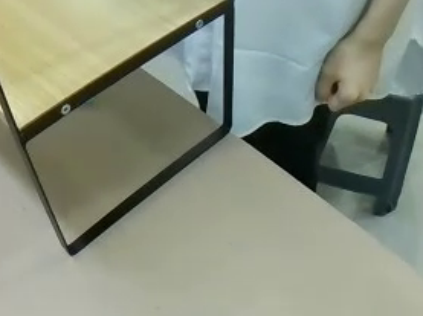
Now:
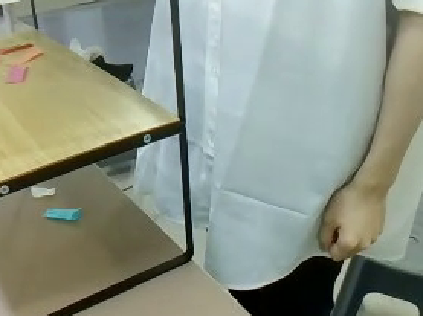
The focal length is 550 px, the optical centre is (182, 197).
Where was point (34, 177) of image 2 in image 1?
[93, 88]
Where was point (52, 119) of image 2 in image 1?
[83, 10]
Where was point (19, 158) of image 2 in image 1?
[67, 66]
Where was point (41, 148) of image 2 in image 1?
[89, 50]
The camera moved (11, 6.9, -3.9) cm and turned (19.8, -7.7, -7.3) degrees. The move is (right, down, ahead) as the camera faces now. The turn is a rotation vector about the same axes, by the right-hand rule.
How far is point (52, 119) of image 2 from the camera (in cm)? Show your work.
Match in image 1: (83, 10)
Lens distortion: too large to triangulate
Depth by eye ≈ 49.6 cm
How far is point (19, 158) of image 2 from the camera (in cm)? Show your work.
Match in image 1: (67, 66)
Lens distortion: too large to triangulate
Depth by eye ≈ 44.1 cm
